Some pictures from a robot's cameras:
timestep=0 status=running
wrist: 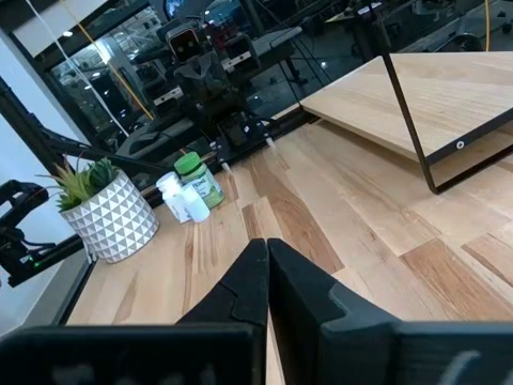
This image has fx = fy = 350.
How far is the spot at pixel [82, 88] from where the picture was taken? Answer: 339.8 centimeters
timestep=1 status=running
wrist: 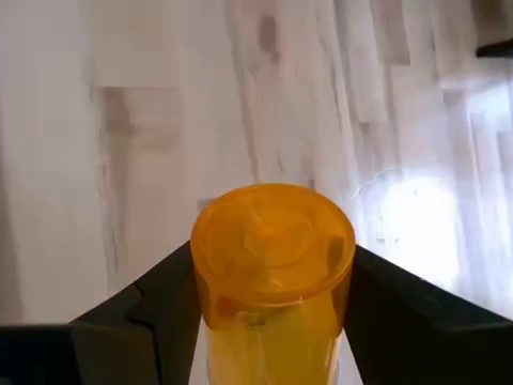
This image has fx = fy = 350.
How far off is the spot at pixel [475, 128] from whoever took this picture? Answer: 35.0 centimeters
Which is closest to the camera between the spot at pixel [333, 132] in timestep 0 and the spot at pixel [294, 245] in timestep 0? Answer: the spot at pixel [294, 245] in timestep 0
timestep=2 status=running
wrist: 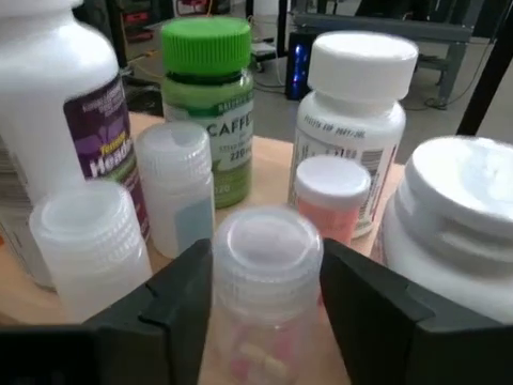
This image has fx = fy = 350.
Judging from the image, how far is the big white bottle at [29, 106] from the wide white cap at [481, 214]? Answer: 12.2 centimeters
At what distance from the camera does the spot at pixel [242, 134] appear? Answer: 17.8 centimeters
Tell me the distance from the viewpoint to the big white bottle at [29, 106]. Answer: 10.0 centimeters
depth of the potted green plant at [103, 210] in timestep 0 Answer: 56.6 centimeters
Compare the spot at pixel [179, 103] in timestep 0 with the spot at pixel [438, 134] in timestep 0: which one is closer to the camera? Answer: the spot at pixel [438, 134] in timestep 0
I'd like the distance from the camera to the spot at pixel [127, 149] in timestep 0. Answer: 123.4 centimeters
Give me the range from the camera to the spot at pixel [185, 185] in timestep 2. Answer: 14.0 centimeters
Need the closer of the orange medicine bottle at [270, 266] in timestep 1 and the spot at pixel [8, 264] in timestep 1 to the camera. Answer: the orange medicine bottle at [270, 266] in timestep 1
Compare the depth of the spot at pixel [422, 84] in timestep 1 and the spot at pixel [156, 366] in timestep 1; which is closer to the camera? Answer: the spot at pixel [156, 366] in timestep 1
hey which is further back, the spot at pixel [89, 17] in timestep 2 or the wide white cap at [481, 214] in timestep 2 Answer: the spot at pixel [89, 17] in timestep 2
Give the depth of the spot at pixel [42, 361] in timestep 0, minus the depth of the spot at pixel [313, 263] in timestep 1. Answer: -4.6 centimeters
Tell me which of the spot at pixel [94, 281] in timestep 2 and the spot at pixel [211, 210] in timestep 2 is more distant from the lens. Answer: the spot at pixel [211, 210] in timestep 2
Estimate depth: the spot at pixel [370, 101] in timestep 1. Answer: 27.0 centimeters
